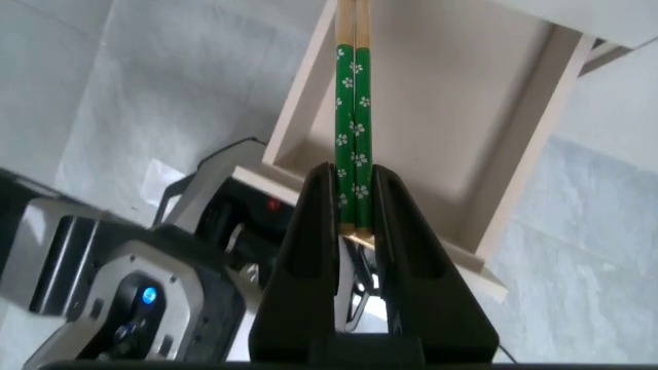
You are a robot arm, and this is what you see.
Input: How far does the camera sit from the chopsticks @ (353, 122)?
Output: 0.140 m
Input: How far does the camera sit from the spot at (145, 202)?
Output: 1.139 m
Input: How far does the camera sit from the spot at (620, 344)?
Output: 0.913 m
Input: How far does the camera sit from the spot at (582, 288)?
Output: 0.923 m
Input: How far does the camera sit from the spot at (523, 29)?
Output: 0.591 m
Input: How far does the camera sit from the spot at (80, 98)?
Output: 1.133 m
